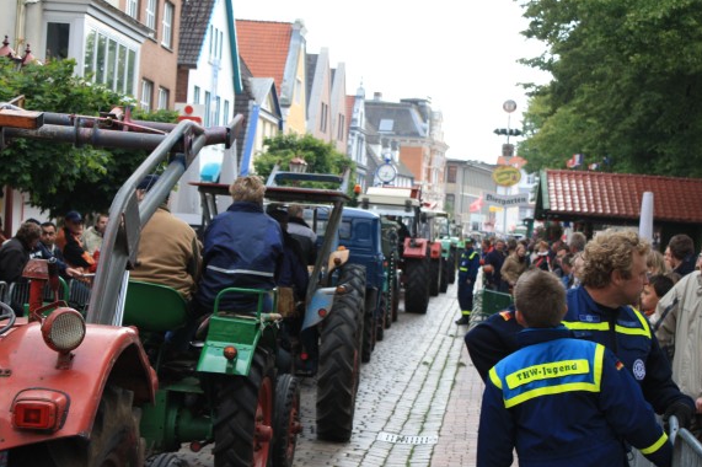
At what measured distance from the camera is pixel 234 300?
24.5 ft

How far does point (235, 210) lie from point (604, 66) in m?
17.0

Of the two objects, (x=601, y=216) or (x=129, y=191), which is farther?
(x=601, y=216)

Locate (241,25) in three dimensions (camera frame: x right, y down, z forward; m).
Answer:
(-5.80, -11.05, 63.65)

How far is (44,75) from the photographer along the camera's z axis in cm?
1511

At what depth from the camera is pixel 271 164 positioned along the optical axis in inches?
1820

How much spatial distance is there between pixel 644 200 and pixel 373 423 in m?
3.90

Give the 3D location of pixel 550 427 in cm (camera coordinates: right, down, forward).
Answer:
(73, 71, 439)

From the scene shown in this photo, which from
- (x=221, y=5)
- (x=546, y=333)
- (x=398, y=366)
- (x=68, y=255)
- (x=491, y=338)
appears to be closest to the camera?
(x=546, y=333)

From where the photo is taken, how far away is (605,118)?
25.3 metres

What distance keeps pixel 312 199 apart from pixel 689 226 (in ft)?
54.1

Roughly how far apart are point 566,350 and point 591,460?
407 millimetres

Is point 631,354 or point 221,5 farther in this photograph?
point 221,5

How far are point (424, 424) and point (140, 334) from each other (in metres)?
5.47

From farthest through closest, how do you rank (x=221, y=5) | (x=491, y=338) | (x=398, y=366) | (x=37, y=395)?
1. (x=221, y=5)
2. (x=398, y=366)
3. (x=491, y=338)
4. (x=37, y=395)

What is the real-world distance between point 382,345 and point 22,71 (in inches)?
283

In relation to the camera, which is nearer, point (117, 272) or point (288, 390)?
point (117, 272)

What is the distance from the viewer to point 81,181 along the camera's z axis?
17345 mm

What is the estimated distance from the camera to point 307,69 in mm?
70828

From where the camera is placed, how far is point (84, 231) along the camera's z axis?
16.7m

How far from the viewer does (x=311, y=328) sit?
11.0 meters

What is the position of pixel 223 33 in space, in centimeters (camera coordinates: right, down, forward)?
(-469, -733, 4405)

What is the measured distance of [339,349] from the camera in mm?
10086
